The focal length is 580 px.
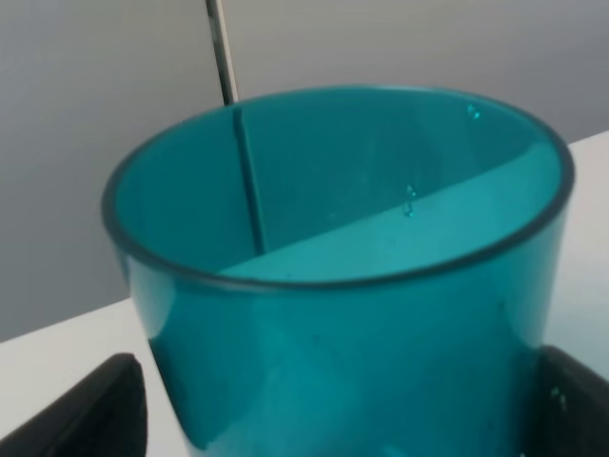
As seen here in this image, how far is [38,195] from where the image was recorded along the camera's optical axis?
36.8 cm

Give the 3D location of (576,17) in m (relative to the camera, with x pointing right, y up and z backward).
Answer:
(0.221, 0.178, -0.483)

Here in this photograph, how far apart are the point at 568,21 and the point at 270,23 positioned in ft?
0.856

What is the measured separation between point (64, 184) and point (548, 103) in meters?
0.409

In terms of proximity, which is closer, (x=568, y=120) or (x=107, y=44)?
(x=107, y=44)

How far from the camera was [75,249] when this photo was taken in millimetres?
393

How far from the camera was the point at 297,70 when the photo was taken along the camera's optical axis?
1.350 ft

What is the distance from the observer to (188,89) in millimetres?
384

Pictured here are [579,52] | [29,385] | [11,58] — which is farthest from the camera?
[579,52]

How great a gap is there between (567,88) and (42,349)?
1.594 ft

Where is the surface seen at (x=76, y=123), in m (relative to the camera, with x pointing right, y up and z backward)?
(-0.145, 0.067, -0.361)

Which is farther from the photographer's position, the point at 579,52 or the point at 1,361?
the point at 579,52

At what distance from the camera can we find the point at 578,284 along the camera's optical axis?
0.207 metres

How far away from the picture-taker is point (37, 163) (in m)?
0.360

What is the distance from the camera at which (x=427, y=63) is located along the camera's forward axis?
1.484ft

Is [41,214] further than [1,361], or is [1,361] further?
[41,214]

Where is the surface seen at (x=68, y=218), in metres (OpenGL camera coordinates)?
(-0.159, 0.009, -0.383)

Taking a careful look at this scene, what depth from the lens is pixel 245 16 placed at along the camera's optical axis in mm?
380

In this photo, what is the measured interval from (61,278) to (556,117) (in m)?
0.440

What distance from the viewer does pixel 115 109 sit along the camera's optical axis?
36.8cm

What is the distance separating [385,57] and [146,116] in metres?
0.182

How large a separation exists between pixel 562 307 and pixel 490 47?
327 millimetres

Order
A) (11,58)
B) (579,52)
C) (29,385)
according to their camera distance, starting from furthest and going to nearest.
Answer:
(579,52) → (11,58) → (29,385)
